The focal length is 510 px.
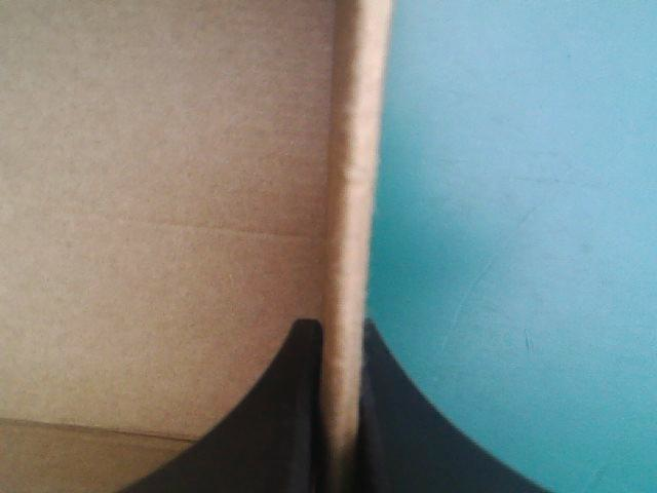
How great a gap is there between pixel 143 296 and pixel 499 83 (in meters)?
0.135

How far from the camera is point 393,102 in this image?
16.3cm

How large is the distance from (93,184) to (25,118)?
29 mm

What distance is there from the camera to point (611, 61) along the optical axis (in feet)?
0.512

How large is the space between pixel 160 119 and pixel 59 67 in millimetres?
34

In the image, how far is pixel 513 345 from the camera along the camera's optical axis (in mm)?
176

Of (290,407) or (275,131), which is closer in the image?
(290,407)

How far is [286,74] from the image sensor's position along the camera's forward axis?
151 mm

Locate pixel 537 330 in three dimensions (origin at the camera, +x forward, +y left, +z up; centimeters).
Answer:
(17.4, -7.1, -3.7)

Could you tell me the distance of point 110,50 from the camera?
6.07 inches

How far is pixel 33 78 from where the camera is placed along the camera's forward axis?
0.517ft

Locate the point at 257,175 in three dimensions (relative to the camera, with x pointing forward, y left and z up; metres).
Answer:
(0.159, 0.022, 0.015)

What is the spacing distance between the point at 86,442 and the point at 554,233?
176 mm

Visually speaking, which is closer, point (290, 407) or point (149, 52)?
point (290, 407)

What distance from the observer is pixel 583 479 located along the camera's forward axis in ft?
0.598

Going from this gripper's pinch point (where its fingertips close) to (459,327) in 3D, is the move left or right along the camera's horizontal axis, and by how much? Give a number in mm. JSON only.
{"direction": "right", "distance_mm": 44}

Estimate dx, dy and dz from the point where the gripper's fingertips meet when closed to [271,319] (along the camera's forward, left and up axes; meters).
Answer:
(0.047, 0.020, 0.000)

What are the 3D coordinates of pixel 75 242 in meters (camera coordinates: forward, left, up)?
(0.168, 0.083, -0.007)

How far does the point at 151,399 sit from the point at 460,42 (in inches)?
6.20

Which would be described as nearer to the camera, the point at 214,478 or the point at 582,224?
the point at 214,478

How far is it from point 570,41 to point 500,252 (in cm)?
6.8

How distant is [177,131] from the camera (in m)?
0.158

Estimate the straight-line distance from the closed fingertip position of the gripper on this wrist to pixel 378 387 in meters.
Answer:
0.036

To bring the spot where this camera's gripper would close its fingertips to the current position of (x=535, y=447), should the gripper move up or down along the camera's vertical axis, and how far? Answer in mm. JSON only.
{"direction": "down", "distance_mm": 48}

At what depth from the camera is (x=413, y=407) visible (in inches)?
3.23
